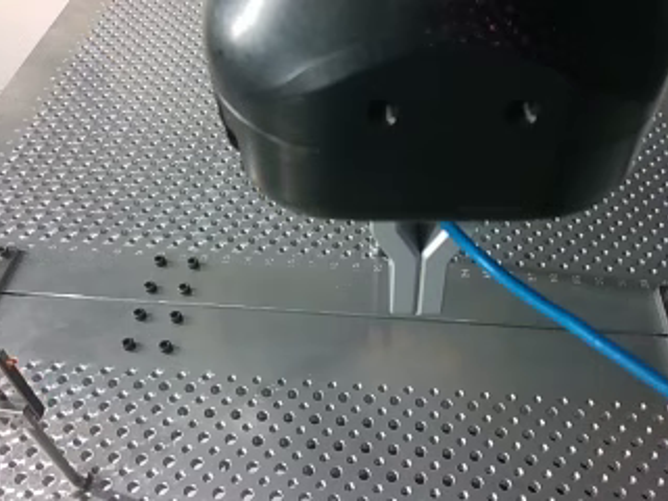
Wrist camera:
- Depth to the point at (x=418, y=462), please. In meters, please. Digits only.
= 0.452
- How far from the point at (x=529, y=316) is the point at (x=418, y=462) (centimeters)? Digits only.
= 16.7
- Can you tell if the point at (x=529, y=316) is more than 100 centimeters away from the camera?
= nope
